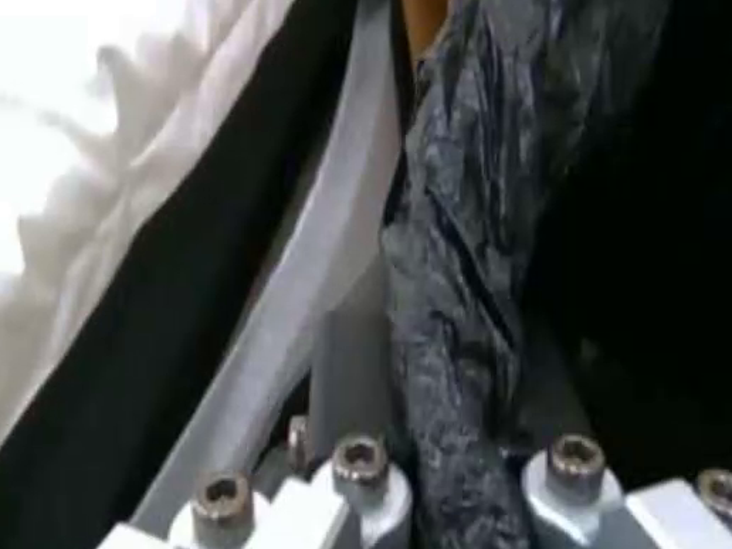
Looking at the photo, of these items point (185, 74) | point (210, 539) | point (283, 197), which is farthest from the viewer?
point (283, 197)

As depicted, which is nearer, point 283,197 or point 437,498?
point 437,498

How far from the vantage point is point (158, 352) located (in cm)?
51.6

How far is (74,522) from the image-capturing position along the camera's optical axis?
446 mm

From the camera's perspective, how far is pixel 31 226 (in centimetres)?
33.9

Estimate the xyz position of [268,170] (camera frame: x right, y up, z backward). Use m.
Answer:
(-0.093, 0.074, -0.665)

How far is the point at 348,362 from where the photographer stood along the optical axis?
117mm

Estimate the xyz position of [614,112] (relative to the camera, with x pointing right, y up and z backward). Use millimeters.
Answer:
(50, 24, -140)

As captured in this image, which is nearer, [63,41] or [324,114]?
[63,41]

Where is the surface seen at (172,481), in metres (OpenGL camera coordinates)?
(-0.142, -0.114, -0.504)

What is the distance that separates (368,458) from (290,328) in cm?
50.1

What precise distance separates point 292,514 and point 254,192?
1.862 ft

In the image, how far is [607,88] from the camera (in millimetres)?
136

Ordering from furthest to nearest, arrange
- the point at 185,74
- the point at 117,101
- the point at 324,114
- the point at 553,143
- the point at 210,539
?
the point at 324,114 > the point at 185,74 > the point at 117,101 > the point at 553,143 > the point at 210,539

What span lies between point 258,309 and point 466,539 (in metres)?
0.525

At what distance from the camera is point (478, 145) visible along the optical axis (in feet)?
0.396

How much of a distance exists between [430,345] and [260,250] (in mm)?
561

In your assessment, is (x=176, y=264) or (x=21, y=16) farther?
(x=176, y=264)

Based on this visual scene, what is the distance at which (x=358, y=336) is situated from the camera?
0.399 feet

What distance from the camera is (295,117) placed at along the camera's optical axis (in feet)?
2.367

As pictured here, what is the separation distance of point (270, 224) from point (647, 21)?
0.553 metres

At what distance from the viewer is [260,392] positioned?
556 millimetres

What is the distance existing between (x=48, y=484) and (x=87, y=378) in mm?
55
